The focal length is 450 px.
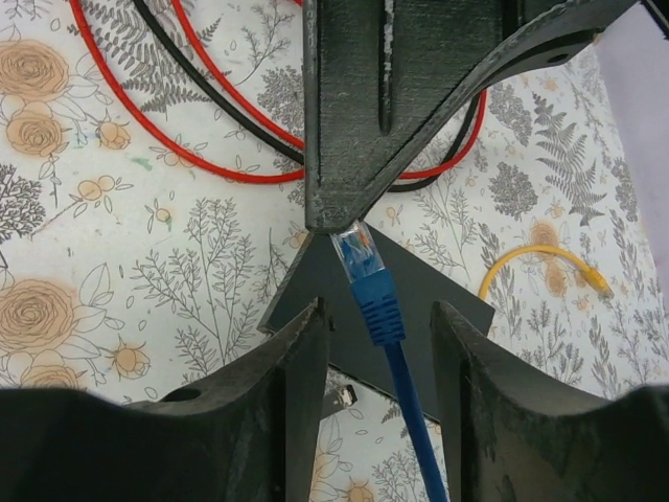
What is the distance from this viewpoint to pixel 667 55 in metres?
0.48

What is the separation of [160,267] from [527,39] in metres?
0.24

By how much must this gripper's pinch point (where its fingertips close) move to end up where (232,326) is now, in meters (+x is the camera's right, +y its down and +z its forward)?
(-0.079, 0.029, 0.150)

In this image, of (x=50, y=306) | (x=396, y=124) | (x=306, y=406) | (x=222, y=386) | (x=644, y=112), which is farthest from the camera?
(x=644, y=112)

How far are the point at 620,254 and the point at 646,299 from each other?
0.06m

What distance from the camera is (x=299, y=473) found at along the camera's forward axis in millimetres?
96

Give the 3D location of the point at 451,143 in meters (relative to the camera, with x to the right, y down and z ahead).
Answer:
(0.108, -0.099, 0.411)

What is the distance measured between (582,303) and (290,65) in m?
0.36

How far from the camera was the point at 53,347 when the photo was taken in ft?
0.85

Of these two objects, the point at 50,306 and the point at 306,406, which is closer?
the point at 306,406

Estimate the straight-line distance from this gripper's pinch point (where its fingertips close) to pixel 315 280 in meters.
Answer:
0.15

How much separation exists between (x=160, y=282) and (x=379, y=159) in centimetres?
20.0

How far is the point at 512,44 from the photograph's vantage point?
0.410 feet

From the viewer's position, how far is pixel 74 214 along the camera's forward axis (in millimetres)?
279

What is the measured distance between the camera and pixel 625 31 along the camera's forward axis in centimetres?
52.2

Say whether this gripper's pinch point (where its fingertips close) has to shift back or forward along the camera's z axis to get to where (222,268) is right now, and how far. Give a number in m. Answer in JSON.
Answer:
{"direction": "forward", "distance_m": 0.156}

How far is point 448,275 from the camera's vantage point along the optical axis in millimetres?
376

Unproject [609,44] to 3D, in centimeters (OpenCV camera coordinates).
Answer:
(35.1, -26.4, 54.2)

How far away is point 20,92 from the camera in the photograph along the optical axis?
11.19 inches

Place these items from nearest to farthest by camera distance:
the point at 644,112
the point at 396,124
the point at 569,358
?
the point at 396,124 < the point at 569,358 < the point at 644,112

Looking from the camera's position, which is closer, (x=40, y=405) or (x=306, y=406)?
(x=40, y=405)

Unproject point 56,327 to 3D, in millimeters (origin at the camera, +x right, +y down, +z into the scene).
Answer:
(-152, 42, 263)

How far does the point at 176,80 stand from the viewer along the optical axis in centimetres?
32.3

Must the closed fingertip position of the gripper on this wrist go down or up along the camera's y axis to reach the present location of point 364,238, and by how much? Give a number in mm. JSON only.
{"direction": "up", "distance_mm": 24}

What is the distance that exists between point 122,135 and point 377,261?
9.06 inches

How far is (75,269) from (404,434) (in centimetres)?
24.0

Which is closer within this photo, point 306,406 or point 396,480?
point 306,406
